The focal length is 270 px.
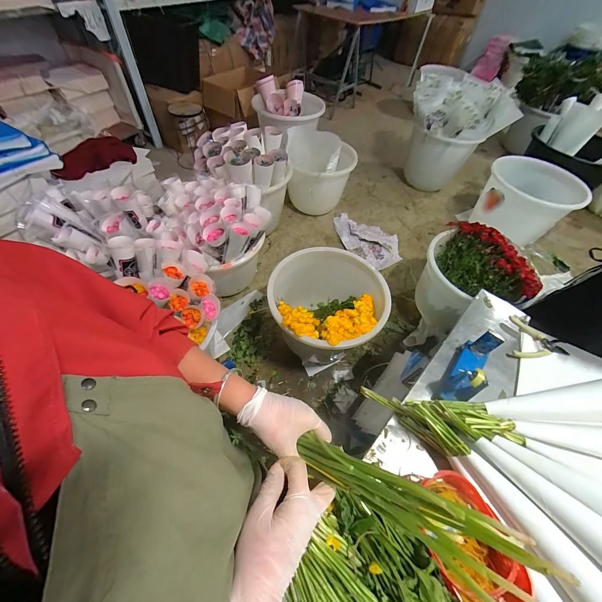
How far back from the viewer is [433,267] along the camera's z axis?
1.48 m

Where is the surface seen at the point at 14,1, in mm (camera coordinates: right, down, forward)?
(-1659, -1736, 1540)

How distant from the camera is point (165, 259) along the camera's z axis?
1168 mm

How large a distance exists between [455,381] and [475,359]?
112 mm

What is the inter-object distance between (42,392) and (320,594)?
22.55 inches

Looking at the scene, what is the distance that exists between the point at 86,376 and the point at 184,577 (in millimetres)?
157

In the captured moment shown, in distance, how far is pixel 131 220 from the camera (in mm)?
1303

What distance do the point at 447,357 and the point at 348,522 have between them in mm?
487

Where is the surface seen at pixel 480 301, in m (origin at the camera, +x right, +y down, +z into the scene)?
(0.590, 0.002, 0.875)

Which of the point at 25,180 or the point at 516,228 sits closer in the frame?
the point at 25,180

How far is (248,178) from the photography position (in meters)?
1.54

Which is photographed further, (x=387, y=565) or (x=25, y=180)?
(x=25, y=180)

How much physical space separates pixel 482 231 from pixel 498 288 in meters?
0.35

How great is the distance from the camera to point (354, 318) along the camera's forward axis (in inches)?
46.44

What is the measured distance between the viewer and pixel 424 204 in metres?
2.54

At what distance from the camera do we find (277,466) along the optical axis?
0.31 metres

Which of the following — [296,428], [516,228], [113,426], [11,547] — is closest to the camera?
[11,547]

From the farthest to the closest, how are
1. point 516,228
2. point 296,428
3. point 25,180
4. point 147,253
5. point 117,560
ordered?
point 516,228 → point 25,180 → point 147,253 → point 296,428 → point 117,560

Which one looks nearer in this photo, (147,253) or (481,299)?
(481,299)

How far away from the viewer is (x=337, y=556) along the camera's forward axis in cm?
47.4

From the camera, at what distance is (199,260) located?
1.25m

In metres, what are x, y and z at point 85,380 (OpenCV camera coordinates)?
(-0.166, 0.061, 0.205)

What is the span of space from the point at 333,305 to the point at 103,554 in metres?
1.34
